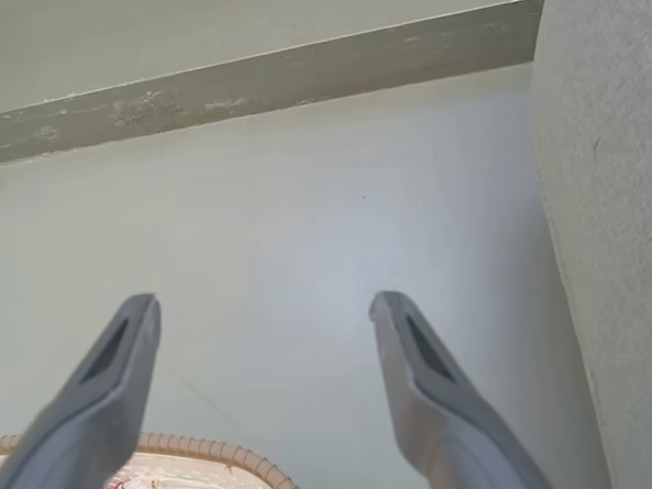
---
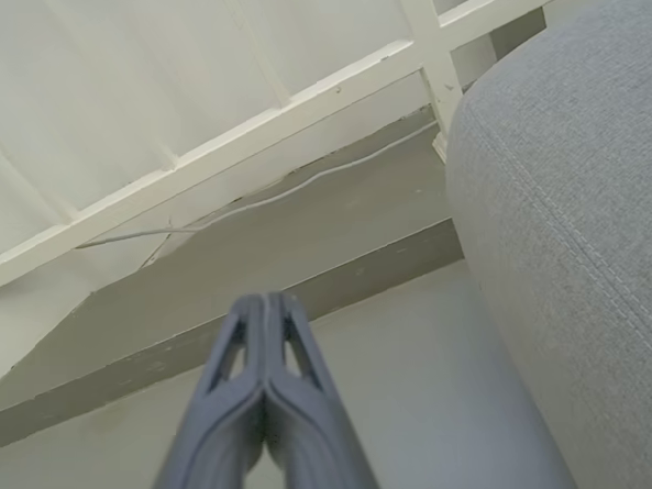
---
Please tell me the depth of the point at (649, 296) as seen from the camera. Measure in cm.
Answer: Close to 23.8 cm.
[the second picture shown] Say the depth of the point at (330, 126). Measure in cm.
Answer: Somewhere near 97.4 cm.
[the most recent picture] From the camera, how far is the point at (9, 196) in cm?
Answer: I'd say 88.3 cm.
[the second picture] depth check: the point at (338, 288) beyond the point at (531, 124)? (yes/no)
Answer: Yes
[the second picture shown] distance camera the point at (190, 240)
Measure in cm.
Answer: The point at (190, 240) sits about 98.5 cm away.
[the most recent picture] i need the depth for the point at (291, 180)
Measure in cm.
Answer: Looks like 99.0 cm.
